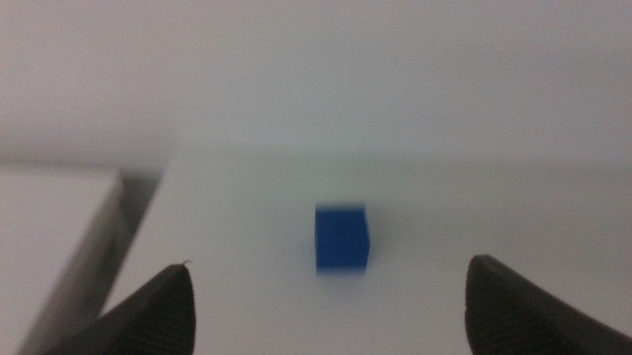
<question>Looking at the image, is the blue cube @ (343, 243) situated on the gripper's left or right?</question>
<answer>I'd say right.</answer>
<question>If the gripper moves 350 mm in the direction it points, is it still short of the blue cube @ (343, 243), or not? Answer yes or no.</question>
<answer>no</answer>
